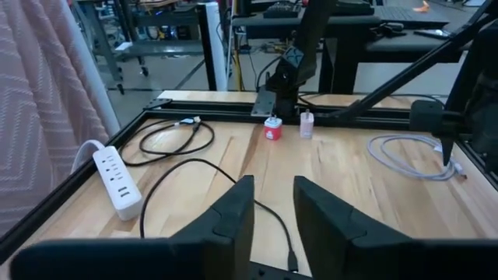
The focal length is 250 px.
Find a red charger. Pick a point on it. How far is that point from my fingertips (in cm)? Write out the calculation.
Where the fingertips would meet: at (274, 186), depth ~ 11.0 cm
Red charger: at (274, 121), depth ~ 56.6 cm
Forward = object depth - fingertip depth = 56.6 - 11.0 = 45.6 cm
Right of the fingertips ~ 4.2 cm
Down from the fingertips ~ -6.6 cm
Distance = sqrt(forward**2 + right**2 + down**2) = sqrt(45.6**2 + 4.2**2 + (-6.6)**2) = 46.3 cm
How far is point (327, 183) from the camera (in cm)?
45.1
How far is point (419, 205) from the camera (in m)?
0.400
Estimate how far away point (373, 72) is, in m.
0.889
